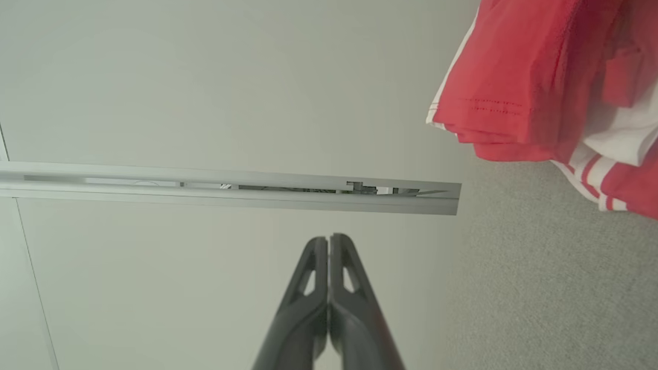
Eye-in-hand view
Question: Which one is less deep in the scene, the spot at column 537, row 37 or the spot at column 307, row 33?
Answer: The spot at column 537, row 37.

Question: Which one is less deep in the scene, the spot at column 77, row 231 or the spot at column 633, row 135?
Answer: The spot at column 633, row 135.

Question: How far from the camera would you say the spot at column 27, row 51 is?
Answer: 731 mm.

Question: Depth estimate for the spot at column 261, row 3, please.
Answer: 715 mm.

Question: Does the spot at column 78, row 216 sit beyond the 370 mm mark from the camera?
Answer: Yes.

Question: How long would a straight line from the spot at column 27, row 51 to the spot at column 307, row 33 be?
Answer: 560 mm.

